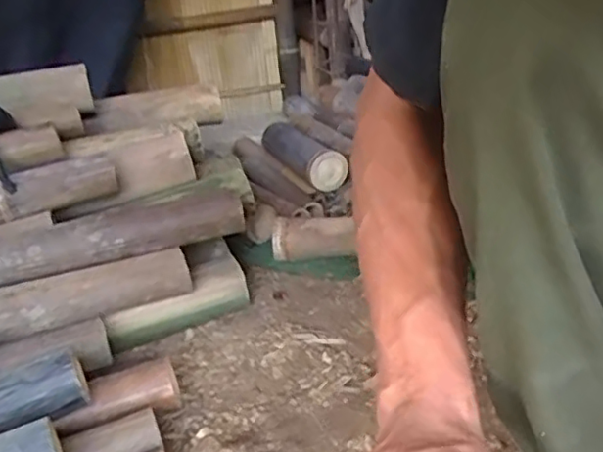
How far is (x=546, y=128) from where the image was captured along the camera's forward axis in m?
0.216

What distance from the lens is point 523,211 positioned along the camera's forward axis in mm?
238

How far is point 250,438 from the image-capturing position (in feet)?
2.158

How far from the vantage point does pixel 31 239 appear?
2.380ft

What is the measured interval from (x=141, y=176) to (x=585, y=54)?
0.757 m

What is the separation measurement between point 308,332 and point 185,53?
153.7 cm

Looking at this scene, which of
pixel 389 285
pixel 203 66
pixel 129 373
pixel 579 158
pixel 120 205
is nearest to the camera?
pixel 579 158

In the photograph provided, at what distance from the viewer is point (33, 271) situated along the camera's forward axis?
2.391 feet

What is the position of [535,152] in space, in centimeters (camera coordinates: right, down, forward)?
(8.5, -2.7, 22.2)

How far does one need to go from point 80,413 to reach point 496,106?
1.795ft

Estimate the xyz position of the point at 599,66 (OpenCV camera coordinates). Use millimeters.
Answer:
(98, -53, 200)

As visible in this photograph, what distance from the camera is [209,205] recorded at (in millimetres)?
789

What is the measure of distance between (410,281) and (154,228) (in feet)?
1.538

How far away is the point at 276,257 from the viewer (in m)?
0.959

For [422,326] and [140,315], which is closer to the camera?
[422,326]

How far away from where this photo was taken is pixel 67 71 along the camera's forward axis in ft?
3.328

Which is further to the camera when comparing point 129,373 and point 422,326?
point 129,373

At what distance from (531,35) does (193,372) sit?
0.640m

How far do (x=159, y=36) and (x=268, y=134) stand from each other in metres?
0.850

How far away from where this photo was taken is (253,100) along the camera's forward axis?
2.228 meters

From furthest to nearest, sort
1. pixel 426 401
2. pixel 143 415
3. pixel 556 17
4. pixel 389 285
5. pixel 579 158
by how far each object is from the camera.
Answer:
pixel 143 415 → pixel 389 285 → pixel 426 401 → pixel 579 158 → pixel 556 17

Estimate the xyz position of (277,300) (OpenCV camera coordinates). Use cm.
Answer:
(-3.4, 10.8, 89.8)

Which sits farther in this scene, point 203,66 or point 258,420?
point 203,66
